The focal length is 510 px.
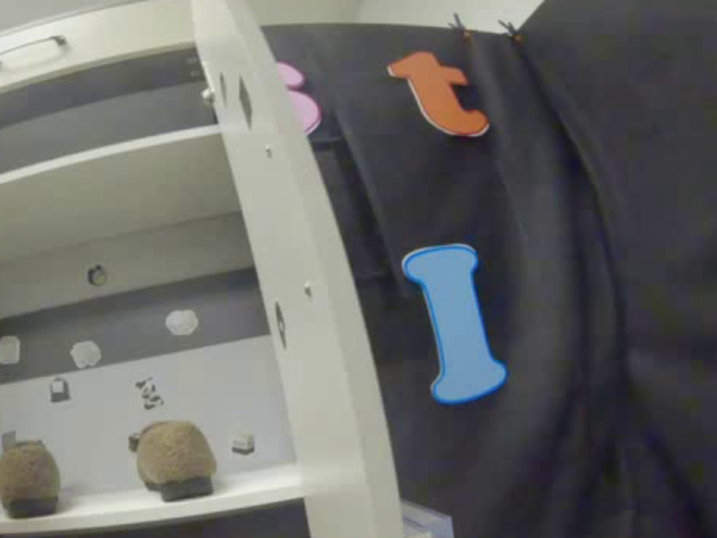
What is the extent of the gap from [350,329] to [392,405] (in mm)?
653

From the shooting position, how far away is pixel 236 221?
0.81 m

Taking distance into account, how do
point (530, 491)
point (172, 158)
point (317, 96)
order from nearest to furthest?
point (172, 158)
point (530, 491)
point (317, 96)

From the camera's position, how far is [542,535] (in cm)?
83.1

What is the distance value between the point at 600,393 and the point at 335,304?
3.046 ft

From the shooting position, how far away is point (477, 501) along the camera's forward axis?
816 mm

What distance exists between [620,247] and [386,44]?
724 mm

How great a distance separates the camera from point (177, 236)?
2.560 ft

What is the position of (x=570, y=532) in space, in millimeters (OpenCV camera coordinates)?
(493, 563, 848)

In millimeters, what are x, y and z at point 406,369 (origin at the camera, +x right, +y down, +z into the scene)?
(88, 191, 850)

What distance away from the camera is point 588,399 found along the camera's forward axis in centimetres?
92.8

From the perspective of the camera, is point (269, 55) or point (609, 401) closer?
point (269, 55)

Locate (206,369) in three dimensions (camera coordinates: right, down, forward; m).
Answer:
(-0.225, 0.170, 0.708)

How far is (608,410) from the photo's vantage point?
0.93 meters

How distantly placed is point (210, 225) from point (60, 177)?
11.38 inches

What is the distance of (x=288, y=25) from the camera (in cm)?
105.8

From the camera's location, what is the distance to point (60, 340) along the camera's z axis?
0.67 meters

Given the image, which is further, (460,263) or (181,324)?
(460,263)

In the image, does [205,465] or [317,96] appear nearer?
[205,465]

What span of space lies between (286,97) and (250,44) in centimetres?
5.6

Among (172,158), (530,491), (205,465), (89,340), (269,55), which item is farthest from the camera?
(530,491)

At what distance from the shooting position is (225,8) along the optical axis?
302 mm

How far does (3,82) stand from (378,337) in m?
0.75
